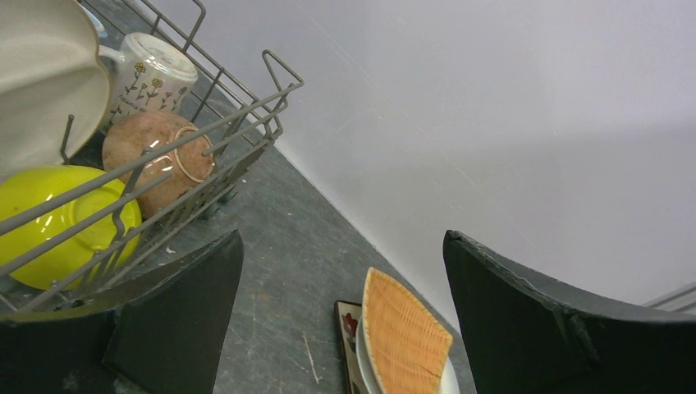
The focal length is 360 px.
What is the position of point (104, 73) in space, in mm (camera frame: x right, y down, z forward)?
(-231, -119, 335)

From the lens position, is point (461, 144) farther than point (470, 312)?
Yes

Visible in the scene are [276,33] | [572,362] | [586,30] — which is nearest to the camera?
[572,362]

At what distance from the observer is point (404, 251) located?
76.1 cm

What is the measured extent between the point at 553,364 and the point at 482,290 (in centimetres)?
3.7

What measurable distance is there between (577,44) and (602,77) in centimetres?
6.5

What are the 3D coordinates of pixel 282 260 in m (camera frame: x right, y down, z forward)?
(-0.100, 0.098, 0.558)

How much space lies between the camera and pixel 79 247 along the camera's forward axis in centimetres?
27.9

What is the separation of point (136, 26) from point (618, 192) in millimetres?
942

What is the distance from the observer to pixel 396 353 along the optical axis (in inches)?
21.02

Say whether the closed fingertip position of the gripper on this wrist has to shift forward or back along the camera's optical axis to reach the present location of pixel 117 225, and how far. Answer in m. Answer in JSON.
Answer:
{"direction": "forward", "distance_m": 0.080}

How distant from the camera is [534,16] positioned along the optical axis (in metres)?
0.55

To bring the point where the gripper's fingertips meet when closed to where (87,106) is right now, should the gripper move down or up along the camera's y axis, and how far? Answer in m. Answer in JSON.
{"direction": "up", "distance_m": 0.107}

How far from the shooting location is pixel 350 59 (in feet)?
2.19

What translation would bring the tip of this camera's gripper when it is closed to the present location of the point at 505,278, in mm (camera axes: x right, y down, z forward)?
(43, 4, -57)

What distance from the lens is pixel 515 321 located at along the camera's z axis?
0.284 feet

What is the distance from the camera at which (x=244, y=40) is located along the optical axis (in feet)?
2.37

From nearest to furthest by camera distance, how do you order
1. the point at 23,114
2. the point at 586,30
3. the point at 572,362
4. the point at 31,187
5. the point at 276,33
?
1. the point at 572,362
2. the point at 31,187
3. the point at 23,114
4. the point at 586,30
5. the point at 276,33

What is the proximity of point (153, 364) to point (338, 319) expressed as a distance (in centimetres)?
47.1

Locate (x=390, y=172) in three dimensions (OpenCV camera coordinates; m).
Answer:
(0.088, -0.051, 0.715)

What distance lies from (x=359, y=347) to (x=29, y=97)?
0.43m

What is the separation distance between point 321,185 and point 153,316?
68.4cm

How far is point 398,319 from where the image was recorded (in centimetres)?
56.4

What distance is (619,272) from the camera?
0.63 meters

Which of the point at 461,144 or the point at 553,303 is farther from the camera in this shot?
the point at 461,144

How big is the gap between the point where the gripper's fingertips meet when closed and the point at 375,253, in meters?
0.60
